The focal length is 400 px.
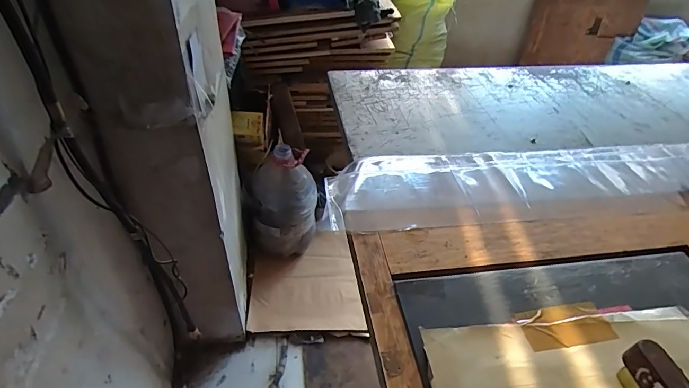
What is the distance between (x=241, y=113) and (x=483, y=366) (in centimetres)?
109.5

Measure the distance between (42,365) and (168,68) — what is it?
49.2 centimetres

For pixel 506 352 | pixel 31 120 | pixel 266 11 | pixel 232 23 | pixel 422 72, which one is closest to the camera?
pixel 506 352

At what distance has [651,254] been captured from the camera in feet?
1.73

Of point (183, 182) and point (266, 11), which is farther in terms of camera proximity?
point (266, 11)

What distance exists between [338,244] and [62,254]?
1.03 metres

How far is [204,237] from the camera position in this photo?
3.239 ft

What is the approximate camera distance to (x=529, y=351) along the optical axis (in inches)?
16.15

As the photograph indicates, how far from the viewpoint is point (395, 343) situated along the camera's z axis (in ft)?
1.37

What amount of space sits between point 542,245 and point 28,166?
2.321ft

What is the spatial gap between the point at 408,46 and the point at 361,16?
28.94 inches

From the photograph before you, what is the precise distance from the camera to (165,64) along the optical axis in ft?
2.20

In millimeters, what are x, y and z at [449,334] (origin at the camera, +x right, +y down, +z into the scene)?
(107, 144, 414)

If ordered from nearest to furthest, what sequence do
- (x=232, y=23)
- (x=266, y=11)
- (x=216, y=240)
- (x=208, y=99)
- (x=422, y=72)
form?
(x=208, y=99), (x=422, y=72), (x=216, y=240), (x=232, y=23), (x=266, y=11)

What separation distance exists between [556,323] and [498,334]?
0.240 feet

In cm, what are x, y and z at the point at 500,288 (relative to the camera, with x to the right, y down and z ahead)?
(18.2, 11.0, 47.0)

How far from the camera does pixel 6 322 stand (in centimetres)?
52.2

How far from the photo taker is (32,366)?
0.57 meters

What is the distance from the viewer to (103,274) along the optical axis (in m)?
0.76

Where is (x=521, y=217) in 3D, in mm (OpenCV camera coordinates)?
(249, 33, 568)

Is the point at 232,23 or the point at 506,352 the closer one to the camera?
the point at 506,352

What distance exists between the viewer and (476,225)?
0.55 meters

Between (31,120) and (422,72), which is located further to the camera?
(422,72)
